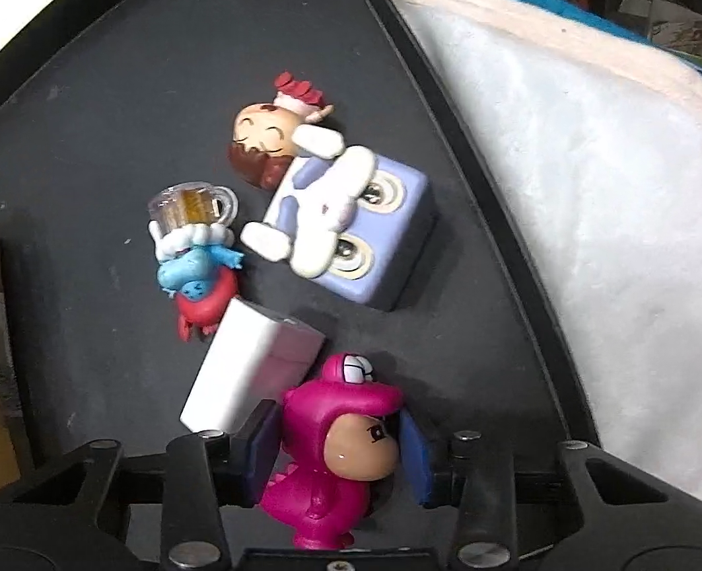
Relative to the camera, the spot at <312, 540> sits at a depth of 4.8 inches.
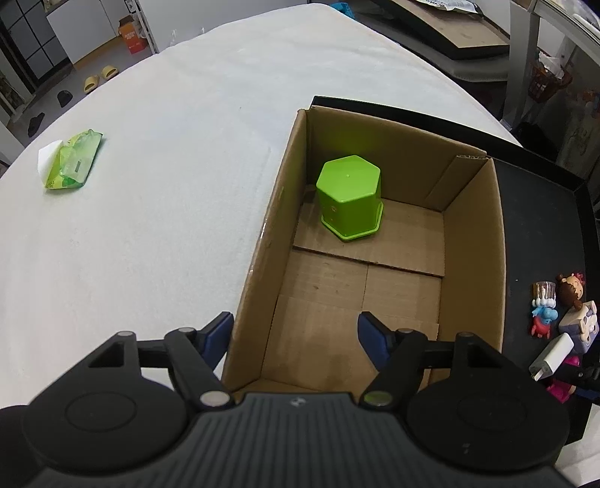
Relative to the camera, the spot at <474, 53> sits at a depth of 15.1 inches.
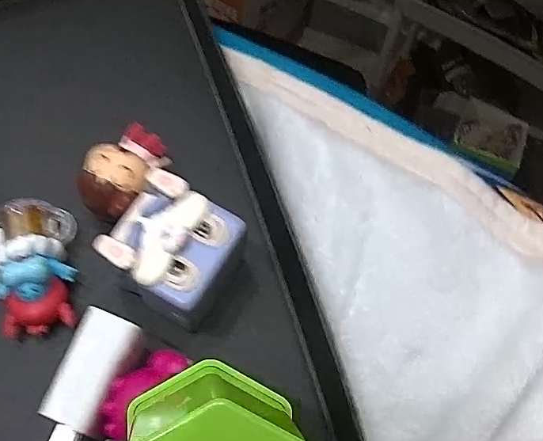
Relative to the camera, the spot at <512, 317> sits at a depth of 9.4 inches.
